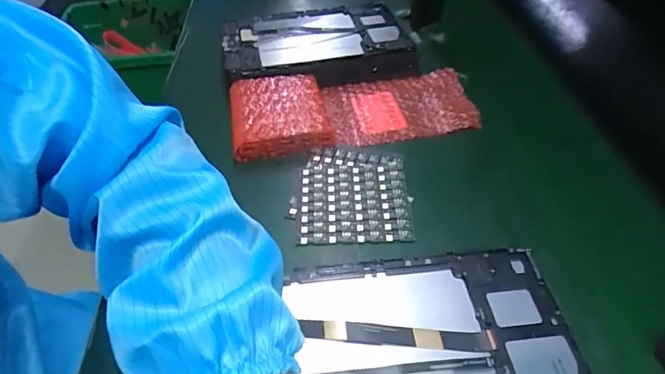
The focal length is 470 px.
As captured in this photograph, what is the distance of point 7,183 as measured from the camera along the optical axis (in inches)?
10.56

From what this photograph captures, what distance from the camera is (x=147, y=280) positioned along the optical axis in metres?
0.261

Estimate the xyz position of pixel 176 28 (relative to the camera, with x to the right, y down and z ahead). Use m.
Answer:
(-0.454, -0.464, 1.365)

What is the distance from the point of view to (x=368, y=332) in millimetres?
332

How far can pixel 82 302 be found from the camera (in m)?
0.551

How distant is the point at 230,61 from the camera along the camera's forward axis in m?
0.616

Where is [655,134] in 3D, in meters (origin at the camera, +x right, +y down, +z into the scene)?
(0.755, -0.122, 1.101)

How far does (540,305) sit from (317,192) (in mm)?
219

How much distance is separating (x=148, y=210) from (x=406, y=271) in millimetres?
196

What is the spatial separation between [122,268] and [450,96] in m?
0.420

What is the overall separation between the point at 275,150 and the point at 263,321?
0.278 m

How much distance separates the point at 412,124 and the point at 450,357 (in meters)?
0.290

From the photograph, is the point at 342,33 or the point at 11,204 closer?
the point at 11,204

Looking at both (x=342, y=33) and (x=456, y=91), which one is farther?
(x=342, y=33)

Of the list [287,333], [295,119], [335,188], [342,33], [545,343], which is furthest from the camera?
[342,33]

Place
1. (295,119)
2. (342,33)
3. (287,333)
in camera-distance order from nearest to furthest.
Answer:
(287,333)
(295,119)
(342,33)

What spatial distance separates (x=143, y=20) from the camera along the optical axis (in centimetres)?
139.9

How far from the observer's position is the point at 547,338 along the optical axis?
326 millimetres

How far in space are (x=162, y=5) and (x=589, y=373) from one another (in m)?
1.379

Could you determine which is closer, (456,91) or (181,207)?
(181,207)

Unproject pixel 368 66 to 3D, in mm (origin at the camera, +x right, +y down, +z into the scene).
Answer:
(47, -158, 611)

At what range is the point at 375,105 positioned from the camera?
559 mm

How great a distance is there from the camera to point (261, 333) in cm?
25.7
